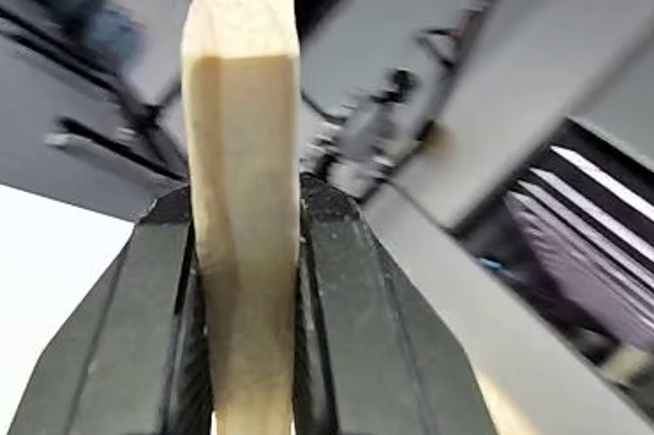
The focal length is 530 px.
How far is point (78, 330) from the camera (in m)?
0.066
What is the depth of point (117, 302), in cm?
6.8
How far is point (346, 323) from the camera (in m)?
0.061
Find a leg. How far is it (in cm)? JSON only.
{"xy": [242, 76], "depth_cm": 6.3}
